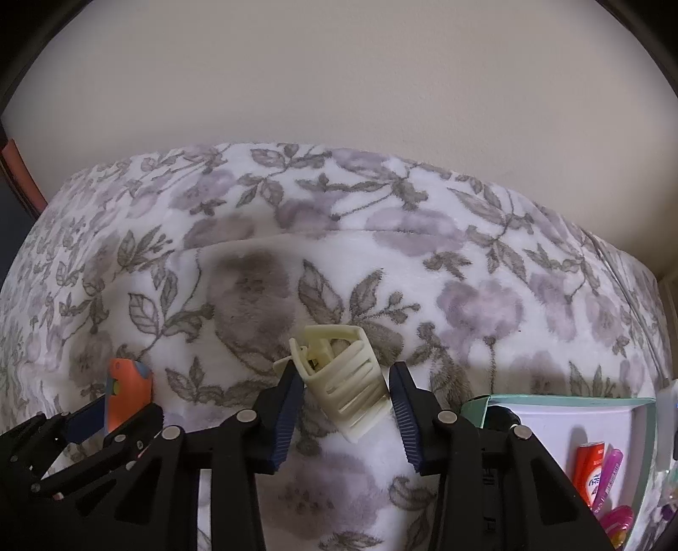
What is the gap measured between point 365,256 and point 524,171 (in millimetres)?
220

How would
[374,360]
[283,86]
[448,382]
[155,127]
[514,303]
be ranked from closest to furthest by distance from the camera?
[374,360], [448,382], [514,303], [283,86], [155,127]

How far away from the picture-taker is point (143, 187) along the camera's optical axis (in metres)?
0.235

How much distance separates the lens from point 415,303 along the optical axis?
0.162 metres

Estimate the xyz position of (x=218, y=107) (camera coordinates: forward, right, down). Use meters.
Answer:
(0.232, -0.157, -0.238)

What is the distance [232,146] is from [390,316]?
0.273 meters

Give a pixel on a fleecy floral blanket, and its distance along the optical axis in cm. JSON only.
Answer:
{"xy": [466, 276], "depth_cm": 17.3}

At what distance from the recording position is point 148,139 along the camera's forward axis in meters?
0.272

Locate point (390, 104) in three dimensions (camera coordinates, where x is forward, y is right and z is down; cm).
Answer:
(20.3, 4.6, -19.3)

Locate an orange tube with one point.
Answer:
(589, 471)

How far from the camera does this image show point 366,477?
0.117 metres

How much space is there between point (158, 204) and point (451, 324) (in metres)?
0.299

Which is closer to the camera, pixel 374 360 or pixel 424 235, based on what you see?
pixel 374 360

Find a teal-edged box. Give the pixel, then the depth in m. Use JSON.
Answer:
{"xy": [551, 403], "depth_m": 0.112}

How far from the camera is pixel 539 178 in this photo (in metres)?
0.210

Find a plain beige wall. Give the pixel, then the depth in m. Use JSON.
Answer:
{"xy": [339, 85], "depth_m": 0.197}

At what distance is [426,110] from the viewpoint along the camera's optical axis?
199mm

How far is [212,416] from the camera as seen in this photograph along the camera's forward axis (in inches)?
5.09

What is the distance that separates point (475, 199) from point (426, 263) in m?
0.103

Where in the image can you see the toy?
(125, 390)

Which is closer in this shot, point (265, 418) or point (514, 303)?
point (265, 418)

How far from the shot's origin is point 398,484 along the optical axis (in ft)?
0.374
